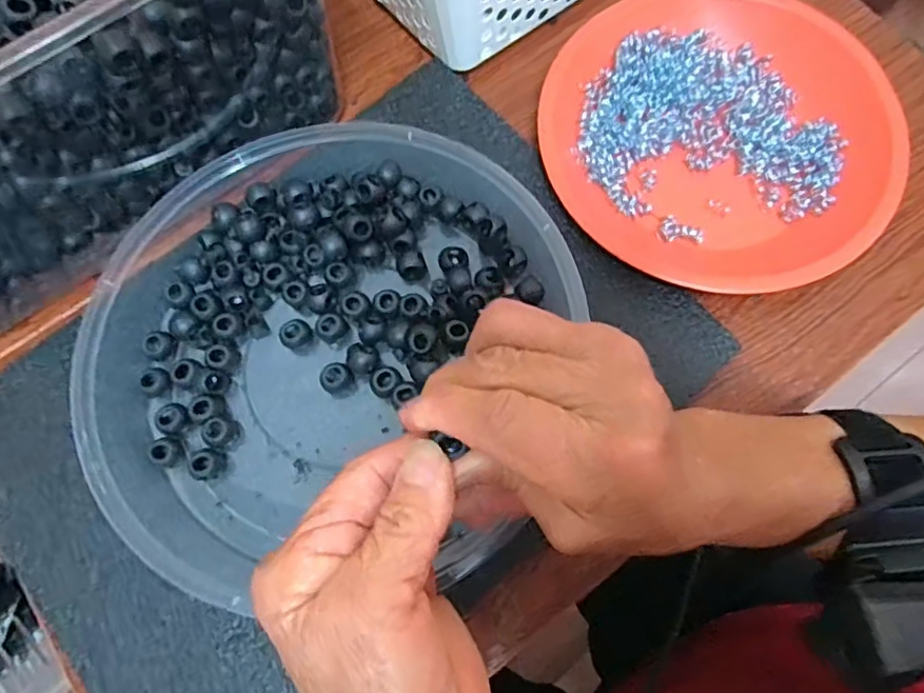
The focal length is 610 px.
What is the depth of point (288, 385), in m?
0.279
